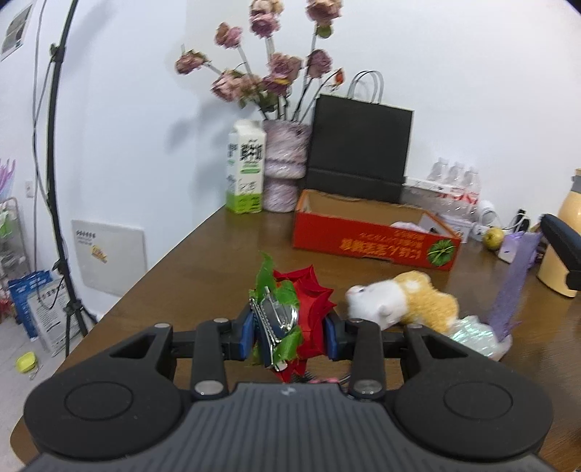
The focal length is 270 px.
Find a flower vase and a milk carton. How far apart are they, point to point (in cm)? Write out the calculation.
Flower vase: at (285, 171), depth ≈ 66.4 cm
Milk carton: at (245, 171), depth ≈ 63.6 cm
Difference across the image ≈ 9.6 cm
Depth difference = 66.4 − 63.6 = 2.8 cm
Straight-line distance = √(difference across the image² + depth difference²) = √(9.6² + 2.8²) = 10.0 cm
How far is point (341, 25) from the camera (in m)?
0.608
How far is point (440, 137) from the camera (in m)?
0.701
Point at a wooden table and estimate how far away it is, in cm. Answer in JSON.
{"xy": [218, 261], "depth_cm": 41.9}
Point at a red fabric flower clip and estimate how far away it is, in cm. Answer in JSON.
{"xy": [309, 301], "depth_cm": 12.6}
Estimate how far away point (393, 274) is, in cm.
43.8
